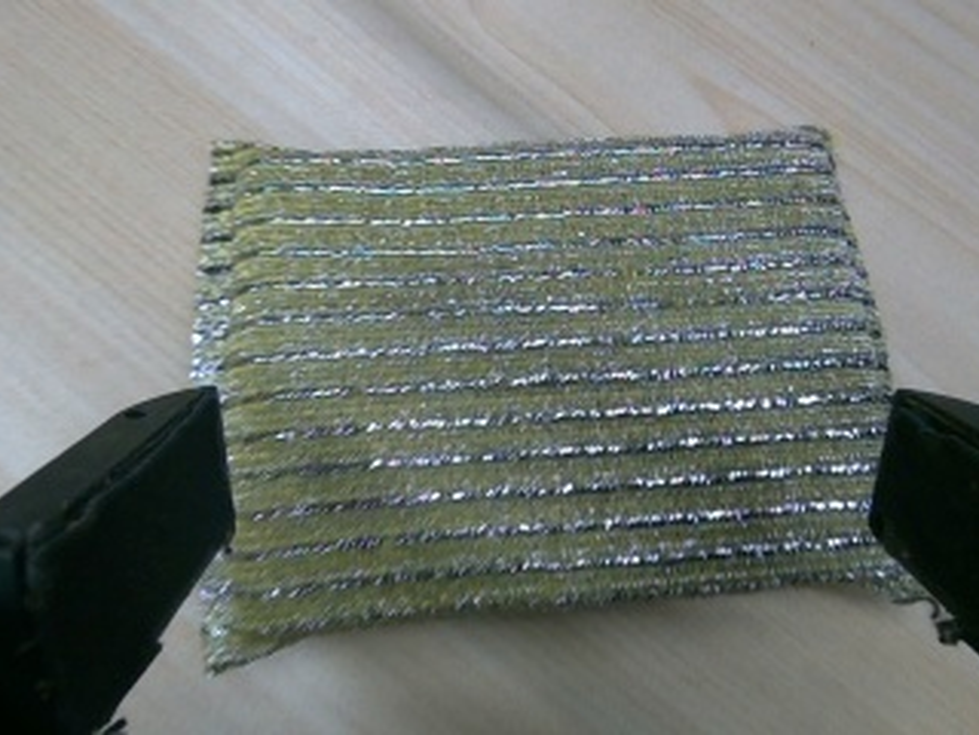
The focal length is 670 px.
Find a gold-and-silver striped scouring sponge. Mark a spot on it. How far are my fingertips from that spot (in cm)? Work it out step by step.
Where the fingertips would meet: pixel (543, 418), depth ≈ 11.2 cm
Gold-and-silver striped scouring sponge: pixel (539, 344), depth ≈ 13.3 cm
Ahead = object depth - fingertip depth = 13.3 - 11.2 = 2.1 cm
Right of the fingertips ≈ 0.1 cm
Down from the fingertips ≈ -1.3 cm
Straight-line distance = √(ahead² + right² + down²) = √(2.1² + 0.1² + (-1.3)²) = 2.5 cm
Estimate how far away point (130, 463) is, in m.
0.069
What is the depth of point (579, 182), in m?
0.141
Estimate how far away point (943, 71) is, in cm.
15.3
